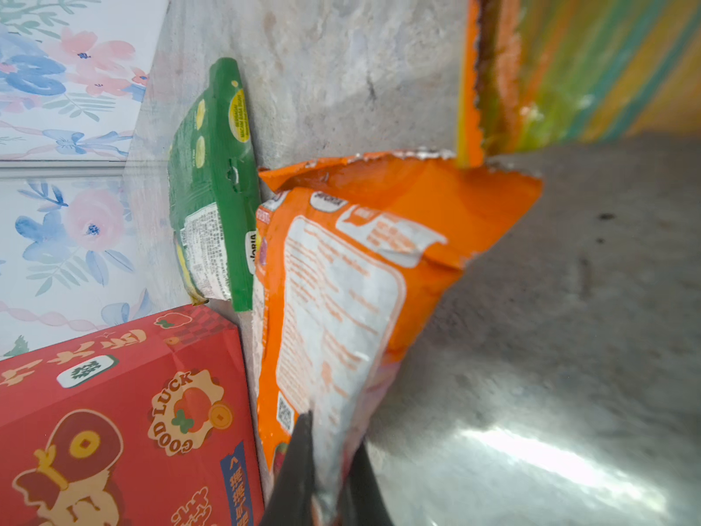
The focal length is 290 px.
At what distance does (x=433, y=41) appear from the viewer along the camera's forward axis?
0.299ft

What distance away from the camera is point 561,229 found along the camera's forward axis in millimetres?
77

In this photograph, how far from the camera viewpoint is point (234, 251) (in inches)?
6.51

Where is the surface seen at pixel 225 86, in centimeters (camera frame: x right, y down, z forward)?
(-7.3, -9.6, 16.5)

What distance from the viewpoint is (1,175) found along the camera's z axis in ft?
1.88

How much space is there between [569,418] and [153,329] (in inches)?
11.33

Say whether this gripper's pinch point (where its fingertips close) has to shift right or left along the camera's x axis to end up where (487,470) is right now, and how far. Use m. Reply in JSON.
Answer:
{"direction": "right", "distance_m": 0.056}

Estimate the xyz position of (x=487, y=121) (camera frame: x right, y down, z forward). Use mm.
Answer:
(26, -26, 60)

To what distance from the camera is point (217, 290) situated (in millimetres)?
181

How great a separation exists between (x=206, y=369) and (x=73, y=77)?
440mm

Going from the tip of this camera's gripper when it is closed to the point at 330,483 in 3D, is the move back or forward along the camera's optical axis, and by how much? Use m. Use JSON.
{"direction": "back", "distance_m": 0.024}

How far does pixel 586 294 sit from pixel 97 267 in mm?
931

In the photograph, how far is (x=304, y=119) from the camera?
0.461ft

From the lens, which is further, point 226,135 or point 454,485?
point 226,135

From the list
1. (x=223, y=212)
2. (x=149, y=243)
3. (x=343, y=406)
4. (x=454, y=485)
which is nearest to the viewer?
(x=343, y=406)

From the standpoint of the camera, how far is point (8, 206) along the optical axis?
585mm

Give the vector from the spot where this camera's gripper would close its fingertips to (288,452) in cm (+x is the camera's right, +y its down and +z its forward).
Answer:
(-0.6, -0.5, -1.9)

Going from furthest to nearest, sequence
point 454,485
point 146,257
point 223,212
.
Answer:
1. point 146,257
2. point 223,212
3. point 454,485

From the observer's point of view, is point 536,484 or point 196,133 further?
point 196,133

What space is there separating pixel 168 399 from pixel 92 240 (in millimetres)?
719

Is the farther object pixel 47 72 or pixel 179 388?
pixel 47 72

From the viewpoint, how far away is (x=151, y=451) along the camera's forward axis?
7.69 inches

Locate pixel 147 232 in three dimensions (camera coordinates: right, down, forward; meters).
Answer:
(-0.393, -0.055, 0.535)

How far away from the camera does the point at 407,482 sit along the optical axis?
0.439 feet

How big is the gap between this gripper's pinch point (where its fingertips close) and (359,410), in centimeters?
3.5

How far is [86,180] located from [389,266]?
931mm

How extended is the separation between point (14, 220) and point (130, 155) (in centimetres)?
35.1
